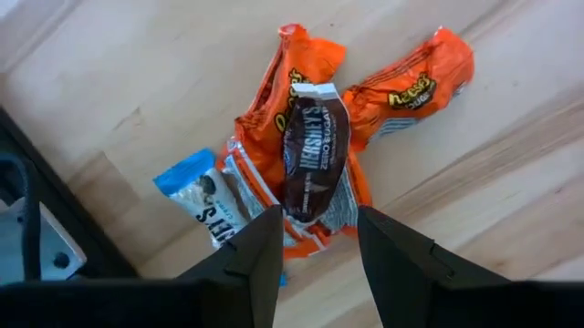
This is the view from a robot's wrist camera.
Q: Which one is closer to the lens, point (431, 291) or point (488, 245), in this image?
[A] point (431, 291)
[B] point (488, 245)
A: [A] point (431, 291)
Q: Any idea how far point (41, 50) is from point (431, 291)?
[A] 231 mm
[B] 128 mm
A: [A] 231 mm
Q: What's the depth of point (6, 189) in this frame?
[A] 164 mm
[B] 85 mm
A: [A] 164 mm
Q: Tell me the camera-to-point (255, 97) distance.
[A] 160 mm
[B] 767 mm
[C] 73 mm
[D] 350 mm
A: [A] 160 mm
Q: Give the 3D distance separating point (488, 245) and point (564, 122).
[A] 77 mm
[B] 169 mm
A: [A] 77 mm
